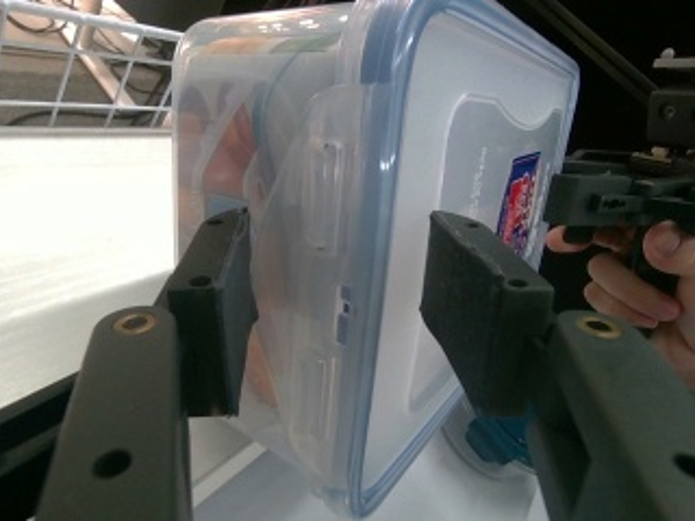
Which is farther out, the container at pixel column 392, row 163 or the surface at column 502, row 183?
The surface at column 502, row 183
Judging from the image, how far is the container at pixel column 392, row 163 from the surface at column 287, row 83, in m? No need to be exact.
About 0.04 m
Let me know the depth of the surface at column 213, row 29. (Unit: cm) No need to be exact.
About 15 cm
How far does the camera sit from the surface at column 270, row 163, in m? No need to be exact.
About 0.13 m
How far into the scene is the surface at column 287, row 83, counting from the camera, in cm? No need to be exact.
About 12 cm
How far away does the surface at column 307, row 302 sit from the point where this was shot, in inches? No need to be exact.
About 5 in
